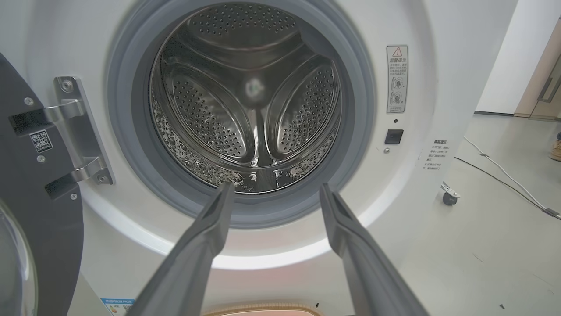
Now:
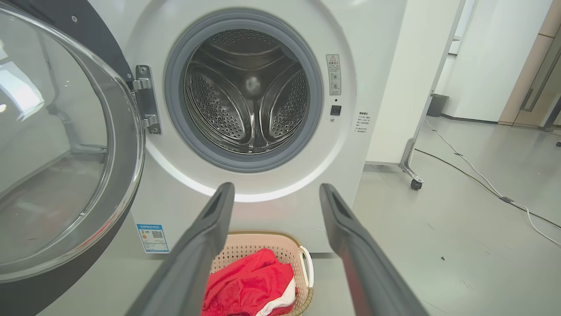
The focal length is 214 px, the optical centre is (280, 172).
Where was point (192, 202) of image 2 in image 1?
hidden
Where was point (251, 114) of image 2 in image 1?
[254, 127]
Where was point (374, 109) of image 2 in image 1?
[456, 136]
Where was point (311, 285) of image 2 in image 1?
out of view
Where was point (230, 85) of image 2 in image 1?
[225, 91]
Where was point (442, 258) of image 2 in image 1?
[500, 306]
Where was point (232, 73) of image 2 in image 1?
[227, 75]
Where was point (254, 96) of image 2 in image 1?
[257, 103]
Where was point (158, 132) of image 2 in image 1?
[109, 182]
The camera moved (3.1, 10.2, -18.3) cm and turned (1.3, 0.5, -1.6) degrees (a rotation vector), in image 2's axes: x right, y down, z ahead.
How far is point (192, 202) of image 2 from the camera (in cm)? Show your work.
Match in image 1: hidden, so can't triangulate
Depth by eye ≈ 54.7 cm
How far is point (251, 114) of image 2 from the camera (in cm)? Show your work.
Match in image 1: (254, 127)
Lens distortion: small
Without the rotation = (254, 127) rotated by (-1.3, -0.5, 1.6) degrees = (253, 131)
Parallax in y = 131 - 114 = 17 px
Pixels from centre = 131 - 172 = -41 px
Depth = (focal length × move down - pixels from centre × move ahead) / parallax = (214 × 10.2 - (-41) × (-18.3)) / 17 = (2182.8 - 750.3) / 17 = 1432.5 / 17 = 84.3 cm
